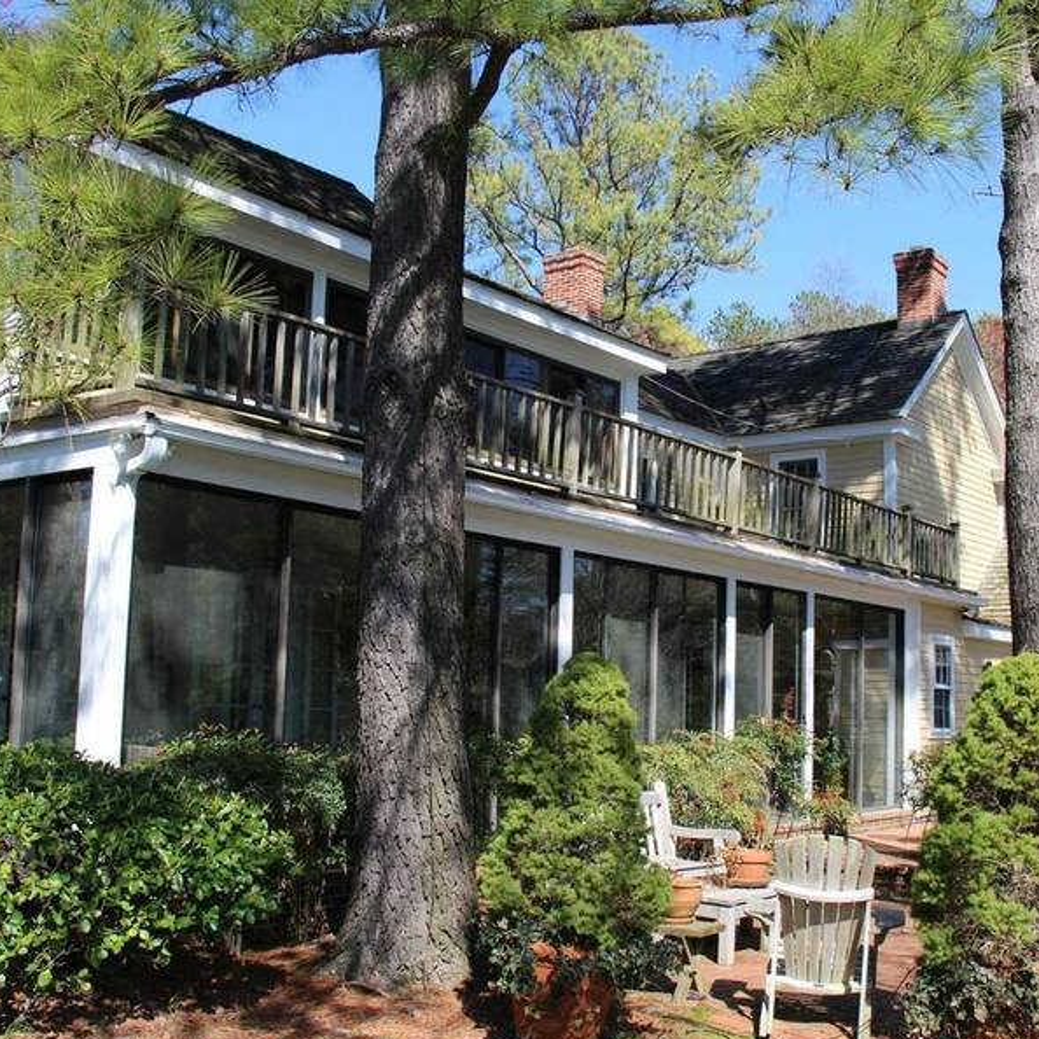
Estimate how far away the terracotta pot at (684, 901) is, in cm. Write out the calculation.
Endpoints: (684, 875), (684, 923)
Actual size ≈ 28.8 cm
Size in pixels = 923 − 875 = 48 px
Focal length ≈ 1230 px
Distance = focal length × actual size / size in pixels = 1230 × 28.8 / 48 = 738.0 cm
